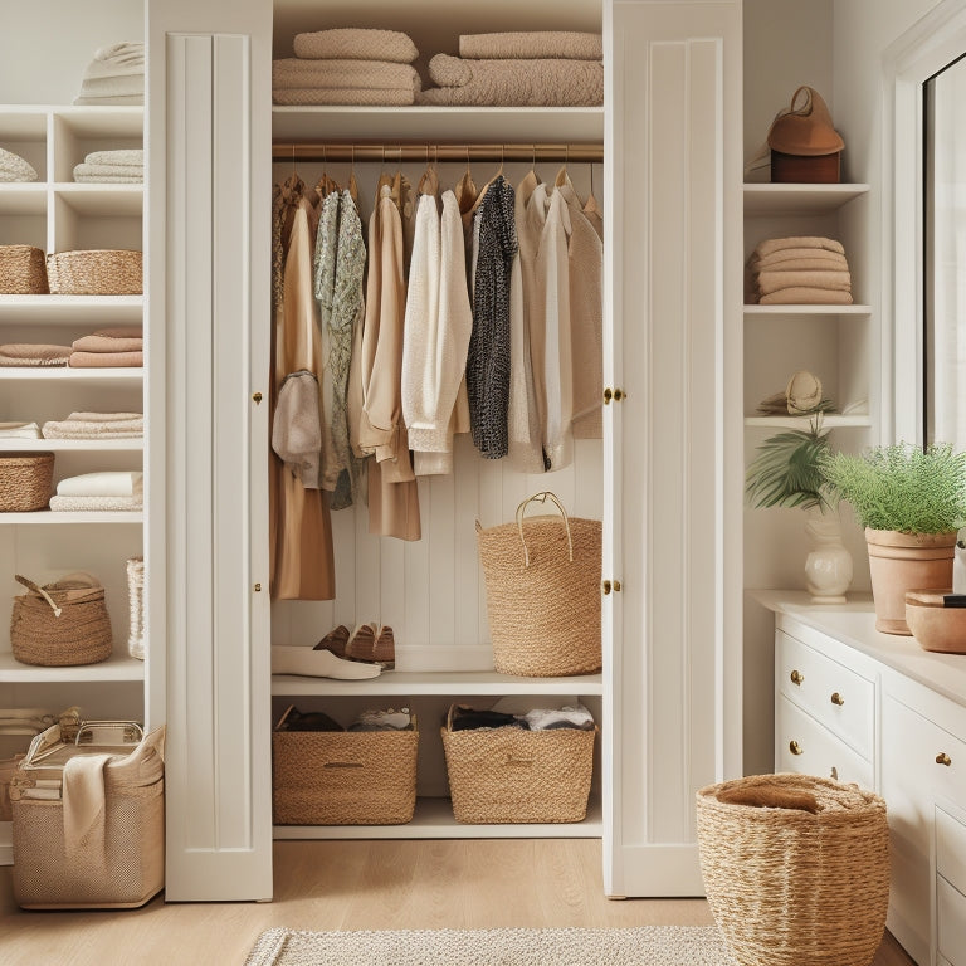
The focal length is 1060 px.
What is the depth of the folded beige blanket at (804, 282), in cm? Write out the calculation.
Edges: (758, 283), (850, 280)
Actual size: about 26.1 cm
Size in the image = sqrt((850 - 758)^2 + (283 - 280)^2) = 92 px
Depth = focal length * actual size / size in the image = 1060 * 26.1 / 92 = 300.7 cm
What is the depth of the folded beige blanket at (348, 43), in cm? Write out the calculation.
Edges: (292, 43), (417, 48)
Actual size: about 36.1 cm
Size in the image = sqrt((417 - 292)^2 + (48 - 43)^2) = 125 px
Depth = focal length * actual size / size in the image = 1060 * 36.1 / 125 = 306.1 cm
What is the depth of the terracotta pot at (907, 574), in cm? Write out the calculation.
Edges: (905, 532), (905, 636)
Actual size: about 23.5 cm
Size in the image = 636 - 532 = 104 px
Depth = focal length * actual size / size in the image = 1060 * 23.5 / 104 = 239.5 cm
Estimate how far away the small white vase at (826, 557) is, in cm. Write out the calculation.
Edges: (828, 511), (828, 604)
Actual size: about 25.5 cm
Size in the image = 604 - 511 = 93 px
Depth = focal length * actual size / size in the image = 1060 * 25.5 / 93 = 290.6 cm
